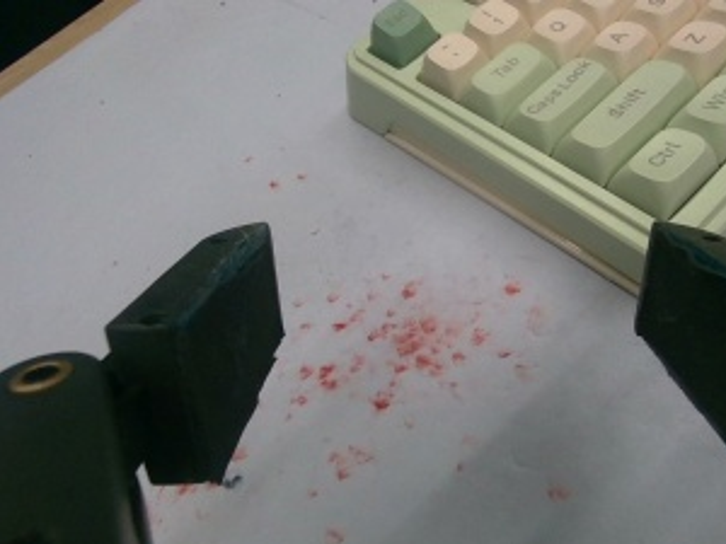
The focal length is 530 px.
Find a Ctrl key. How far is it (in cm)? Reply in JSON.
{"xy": [669, 168], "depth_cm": 12.9}
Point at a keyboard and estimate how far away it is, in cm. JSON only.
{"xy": [615, 114], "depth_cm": 14.1}
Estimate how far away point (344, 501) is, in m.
0.137
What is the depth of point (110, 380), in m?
0.073
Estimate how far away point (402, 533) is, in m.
0.129
